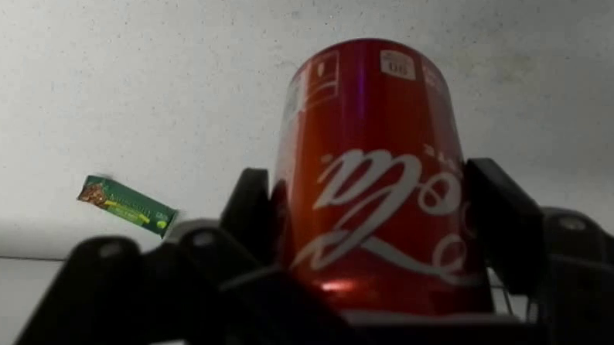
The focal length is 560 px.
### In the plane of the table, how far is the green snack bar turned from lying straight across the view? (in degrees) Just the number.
26

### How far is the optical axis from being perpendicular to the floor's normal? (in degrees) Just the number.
54

